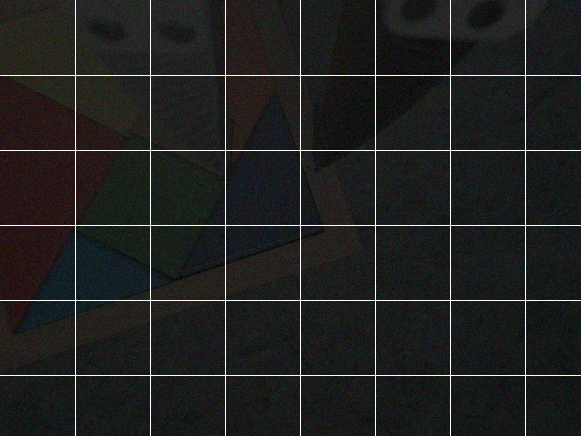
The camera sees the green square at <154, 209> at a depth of 0.130 m.
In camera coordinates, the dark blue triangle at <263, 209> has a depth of 0.132 m.
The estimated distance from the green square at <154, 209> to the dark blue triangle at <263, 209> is 0.034 m.
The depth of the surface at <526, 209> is 0.146 m.
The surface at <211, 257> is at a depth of 0.131 m.
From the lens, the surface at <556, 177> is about 0.148 m away.
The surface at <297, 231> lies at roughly 0.134 m from the camera.
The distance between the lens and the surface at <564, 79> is 0.153 m.
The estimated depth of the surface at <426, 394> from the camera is 0.138 m.
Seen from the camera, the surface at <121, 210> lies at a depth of 0.130 m.
